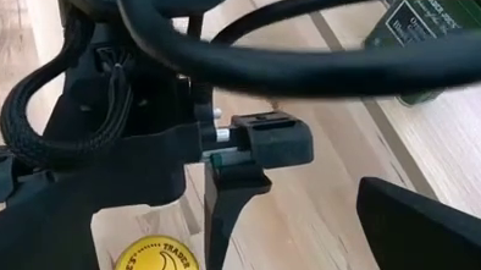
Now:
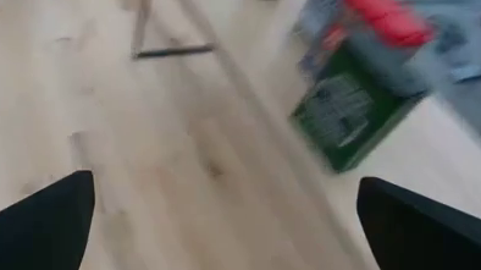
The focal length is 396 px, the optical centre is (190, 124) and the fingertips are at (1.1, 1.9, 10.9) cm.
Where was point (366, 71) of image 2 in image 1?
out of view
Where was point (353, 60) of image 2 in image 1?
out of view
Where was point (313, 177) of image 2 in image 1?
[380, 104]
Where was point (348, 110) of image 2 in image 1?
[432, 33]
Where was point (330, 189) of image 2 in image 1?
[399, 119]
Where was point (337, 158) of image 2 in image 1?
[412, 87]
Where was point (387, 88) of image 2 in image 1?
out of view
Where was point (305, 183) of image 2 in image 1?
[372, 107]
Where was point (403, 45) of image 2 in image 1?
out of view
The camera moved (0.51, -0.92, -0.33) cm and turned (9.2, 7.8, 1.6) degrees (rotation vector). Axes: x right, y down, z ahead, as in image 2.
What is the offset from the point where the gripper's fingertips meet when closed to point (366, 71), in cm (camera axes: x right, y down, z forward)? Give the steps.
In image 1: out of view, so can't triangulate
Estimated depth ~ 24.0 cm
Right of the camera = (x - centre x) * depth / focal length = (366 - 190) * 24.0 / 396 = 10.7 cm
Down from the camera = (y - centre y) * depth / focal length = (71 - 124) * 24.0 / 396 = -3.2 cm
Offset = (right, down, depth) - fingertips = (10.7, -3.2, 24.0) - (1.1, 1.9, 10.9) = (9.6, -5.1, 13.1) cm
Would closing now pinch that exact spot? no
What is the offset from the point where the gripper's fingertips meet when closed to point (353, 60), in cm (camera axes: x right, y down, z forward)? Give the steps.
In image 1: out of view, so can't triangulate
Estimated depth ~ 24.6 cm
Right of the camera = (x - centre x) * depth / focal length = (353 - 190) * 24.6 / 396 = 10.1 cm
Down from the camera = (y - centre y) * depth / focal length = (60 - 124) * 24.6 / 396 = -4.0 cm
Offset = (right, down, depth) - fingertips = (10.1, -4.0, 24.6) - (1.1, 1.9, 10.9) = (9.0, -5.9, 13.7) cm
Would closing now pinch that exact spot? no
